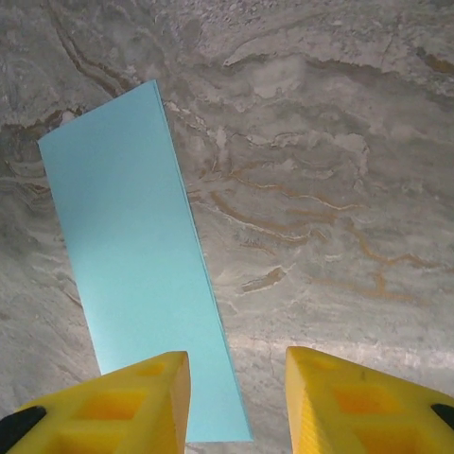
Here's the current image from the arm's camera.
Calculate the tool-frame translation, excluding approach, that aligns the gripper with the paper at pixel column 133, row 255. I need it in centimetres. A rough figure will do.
Move 6 cm to the left and 3 cm down.
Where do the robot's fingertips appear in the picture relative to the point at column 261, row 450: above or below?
In the picture, the robot's fingertips are above the point at column 261, row 450.
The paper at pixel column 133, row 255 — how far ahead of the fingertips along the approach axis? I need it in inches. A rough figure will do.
It's 5 in.
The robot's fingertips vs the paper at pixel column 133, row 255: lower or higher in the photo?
The robot's fingertips are lower in the photo.
